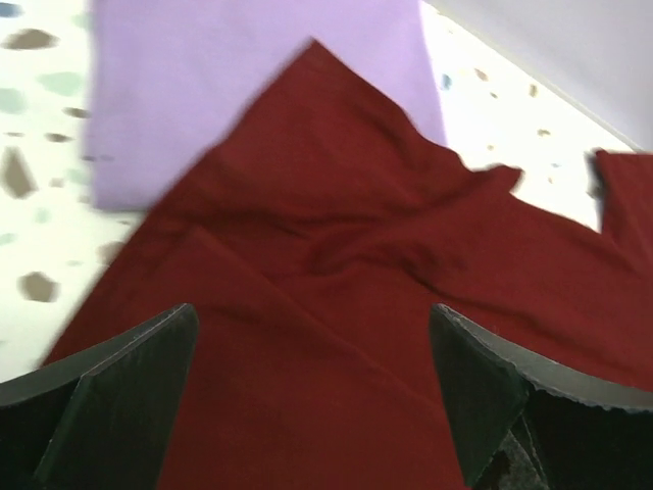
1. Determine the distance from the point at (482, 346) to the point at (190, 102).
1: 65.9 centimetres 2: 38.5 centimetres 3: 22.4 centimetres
3
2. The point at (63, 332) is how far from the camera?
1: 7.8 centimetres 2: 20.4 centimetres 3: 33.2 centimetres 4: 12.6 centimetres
2
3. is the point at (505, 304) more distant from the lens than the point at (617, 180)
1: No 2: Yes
1
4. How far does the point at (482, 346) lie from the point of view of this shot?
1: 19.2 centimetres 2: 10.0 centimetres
2
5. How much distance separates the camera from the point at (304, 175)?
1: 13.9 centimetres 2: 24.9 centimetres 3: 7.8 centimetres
2
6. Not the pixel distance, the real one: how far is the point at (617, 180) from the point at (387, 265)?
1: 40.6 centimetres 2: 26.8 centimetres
2
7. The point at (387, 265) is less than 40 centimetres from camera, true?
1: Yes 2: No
1
